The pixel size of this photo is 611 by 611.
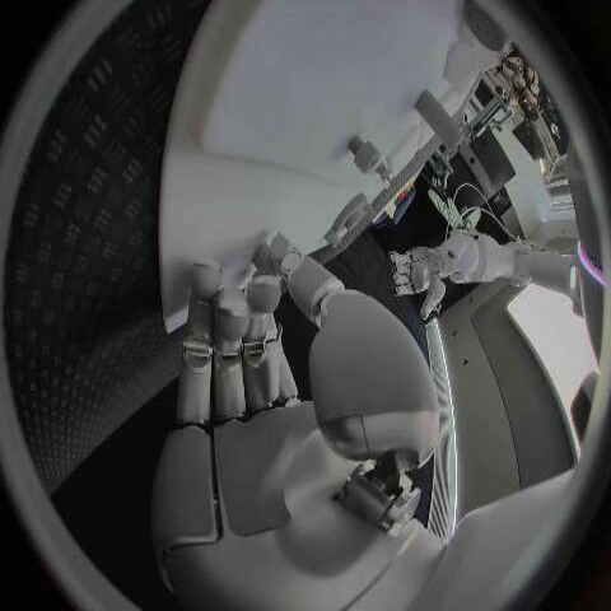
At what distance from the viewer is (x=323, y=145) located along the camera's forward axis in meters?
0.07

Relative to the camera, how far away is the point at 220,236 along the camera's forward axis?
0.255ft

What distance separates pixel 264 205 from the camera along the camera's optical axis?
84mm

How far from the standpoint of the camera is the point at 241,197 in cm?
6.8

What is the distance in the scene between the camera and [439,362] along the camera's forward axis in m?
1.71

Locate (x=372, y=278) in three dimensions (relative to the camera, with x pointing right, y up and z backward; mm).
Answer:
(709, 212, -1594)

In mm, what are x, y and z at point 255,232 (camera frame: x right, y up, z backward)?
(-28, 36, -99)

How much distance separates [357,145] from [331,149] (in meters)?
0.02

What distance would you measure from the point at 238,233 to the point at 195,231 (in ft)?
0.09

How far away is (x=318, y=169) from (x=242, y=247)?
59 millimetres

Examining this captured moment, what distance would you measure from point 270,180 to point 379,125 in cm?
8.1

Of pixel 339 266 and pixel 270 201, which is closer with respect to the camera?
pixel 270 201

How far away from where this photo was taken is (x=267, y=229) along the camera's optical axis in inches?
4.28

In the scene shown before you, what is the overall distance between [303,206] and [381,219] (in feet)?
5.83

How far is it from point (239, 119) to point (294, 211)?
0.280 ft

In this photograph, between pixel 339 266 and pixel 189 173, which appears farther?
pixel 339 266

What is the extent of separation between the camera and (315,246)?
247 millimetres

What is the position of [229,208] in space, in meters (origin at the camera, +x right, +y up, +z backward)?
(-0.031, 0.034, -0.067)

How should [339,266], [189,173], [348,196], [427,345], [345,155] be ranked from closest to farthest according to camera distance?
[189,173]
[345,155]
[348,196]
[339,266]
[427,345]

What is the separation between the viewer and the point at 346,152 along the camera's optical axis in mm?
83

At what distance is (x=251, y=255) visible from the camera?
0.395 feet

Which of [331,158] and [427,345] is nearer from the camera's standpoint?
[331,158]

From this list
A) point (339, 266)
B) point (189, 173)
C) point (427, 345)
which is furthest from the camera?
point (427, 345)
